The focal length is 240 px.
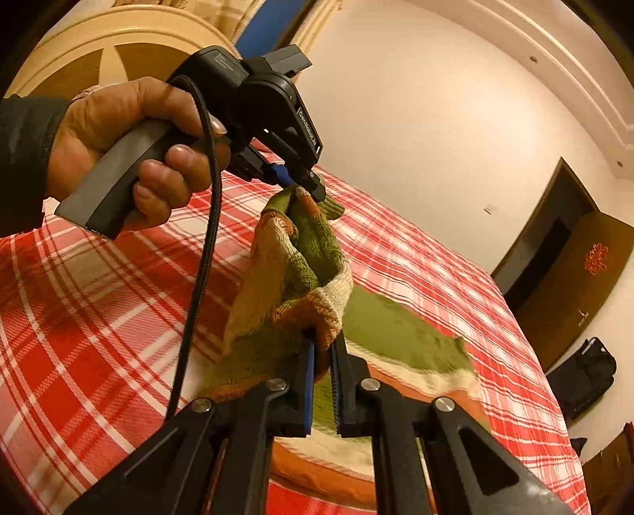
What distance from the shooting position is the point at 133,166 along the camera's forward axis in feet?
0.32

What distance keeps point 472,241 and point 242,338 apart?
2326mm

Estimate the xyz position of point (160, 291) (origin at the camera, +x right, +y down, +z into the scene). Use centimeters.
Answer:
(-13.0, 1.6, 16.9)

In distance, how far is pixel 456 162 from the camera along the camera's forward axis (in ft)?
5.52

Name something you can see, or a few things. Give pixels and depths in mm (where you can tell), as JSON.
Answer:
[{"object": "small knitted sweater", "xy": [400, 337], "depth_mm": 248}, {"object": "black cable", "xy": [206, 258]}]

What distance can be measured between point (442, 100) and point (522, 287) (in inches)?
125.89

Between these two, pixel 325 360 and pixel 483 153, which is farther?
pixel 483 153

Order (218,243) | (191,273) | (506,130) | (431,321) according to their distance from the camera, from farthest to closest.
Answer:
(506,130)
(431,321)
(218,243)
(191,273)

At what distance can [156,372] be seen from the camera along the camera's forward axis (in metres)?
0.12

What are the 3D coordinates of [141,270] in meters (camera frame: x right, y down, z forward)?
(-0.155, -0.001, 0.171)

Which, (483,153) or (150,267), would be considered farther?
(483,153)

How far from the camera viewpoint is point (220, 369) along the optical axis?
129mm

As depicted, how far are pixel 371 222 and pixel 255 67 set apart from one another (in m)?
0.59

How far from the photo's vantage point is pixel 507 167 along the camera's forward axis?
154.6 centimetres

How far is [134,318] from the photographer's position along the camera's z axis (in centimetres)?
13.6

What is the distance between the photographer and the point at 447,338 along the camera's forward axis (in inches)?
11.34

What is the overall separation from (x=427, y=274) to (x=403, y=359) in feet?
1.23

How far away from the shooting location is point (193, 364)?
0.14 m
